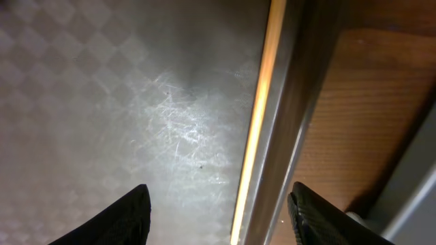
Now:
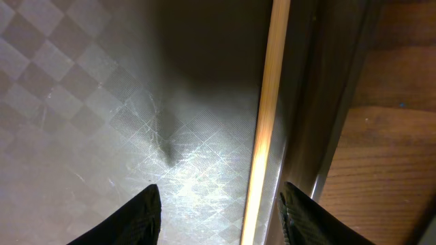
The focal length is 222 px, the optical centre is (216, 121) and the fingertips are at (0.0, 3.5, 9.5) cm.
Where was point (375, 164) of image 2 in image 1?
[365, 87]
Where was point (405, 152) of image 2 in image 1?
[391, 76]
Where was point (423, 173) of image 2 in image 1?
[406, 97]
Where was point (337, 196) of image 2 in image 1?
[329, 118]
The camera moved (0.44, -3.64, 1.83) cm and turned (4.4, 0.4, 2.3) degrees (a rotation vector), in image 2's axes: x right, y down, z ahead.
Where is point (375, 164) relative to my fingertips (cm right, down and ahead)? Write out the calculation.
Same point in image 1: (365, 87)
Lens distortion: small
Without the rotation = (365, 87) rotated by (-4.4, -0.4, -2.3) degrees = (360, 99)
Disparity in y = 99 - 164 = -65 px
Pixels from centre = 99 - 121 = -22 px
Depth = (focal length × move down - pixels from centre × move ahead) / disparity = (222 × (-3.64) - (-22) × 1.83) / (-65) = (-808.08 - (-40.26)) / (-65) = -767.82 / (-65) = 11.8 cm
Right of the camera = (x - centre x) × depth / focal length = (375 - 216) × 11.8 / 222 = 8.5 cm
Down from the camera = (y - centre y) × depth / focal length = (164 - 121) × 11.8 / 222 = 2.3 cm
From the fingertips = (right, down, depth) - fingertips = (8.5, 2.3, 11.8) - (0.0, 3.5, 9.5) = (8.5, -1.2, 2.3) cm
If I closed now, would that point be between the fingertips? no
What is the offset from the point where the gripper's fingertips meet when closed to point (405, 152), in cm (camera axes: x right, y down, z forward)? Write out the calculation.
Same point in image 1: (391, 76)
Lens distortion: small
Without the rotation = (391, 76) rotated by (-4.4, -0.4, -2.3) degrees = (385, 87)
Disparity in y = 87 - 152 = -65 px
Pixels from centre = 87 - 121 = -34 px
Depth = (focal length × move down - pixels from centre × move ahead) / disparity = (222 × (-3.64) - (-34) × 1.83) / (-65) = (-808.08 - (-62.22)) / (-65) = -745.86 / (-65) = 11.5 cm
Right of the camera = (x - centre x) × depth / focal length = (405 - 216) × 11.5 / 222 = 9.8 cm
Down from the camera = (y - centre y) × depth / focal length = (152 - 121) × 11.5 / 222 = 1.6 cm
From the fingertips = (right, down, depth) - fingertips = (9.8, 1.6, 11.5) - (0.0, 3.5, 9.5) = (9.8, -1.9, 2.0) cm
If I closed now, would that point be between the fingertips? no
